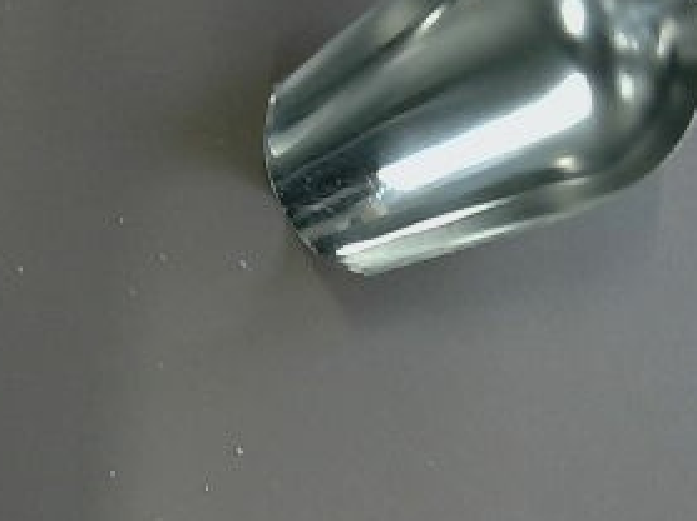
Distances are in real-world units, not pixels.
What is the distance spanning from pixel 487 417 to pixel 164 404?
110mm

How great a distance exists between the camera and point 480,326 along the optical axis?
0.40 metres

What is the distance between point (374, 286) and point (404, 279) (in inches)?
0.43

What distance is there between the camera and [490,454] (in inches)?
15.70

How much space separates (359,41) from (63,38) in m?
0.10

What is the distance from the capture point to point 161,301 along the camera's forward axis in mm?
394

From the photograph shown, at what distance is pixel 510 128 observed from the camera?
15.12 inches

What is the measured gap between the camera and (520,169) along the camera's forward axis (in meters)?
0.38

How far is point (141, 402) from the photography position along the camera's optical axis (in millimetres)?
391

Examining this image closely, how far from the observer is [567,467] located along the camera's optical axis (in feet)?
1.31

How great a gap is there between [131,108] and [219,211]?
0.05 meters

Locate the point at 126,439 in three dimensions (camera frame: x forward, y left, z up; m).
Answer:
(0.389, 0.075, -0.060)

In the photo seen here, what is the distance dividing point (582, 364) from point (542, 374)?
0.57 inches

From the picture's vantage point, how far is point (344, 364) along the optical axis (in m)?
0.40

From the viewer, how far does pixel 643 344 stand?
40.6 cm

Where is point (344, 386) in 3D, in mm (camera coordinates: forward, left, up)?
(397, 1, -43)

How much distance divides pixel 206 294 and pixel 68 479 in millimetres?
77

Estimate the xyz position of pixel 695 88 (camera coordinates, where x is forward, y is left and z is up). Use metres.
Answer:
(0.369, -0.110, 0.055)
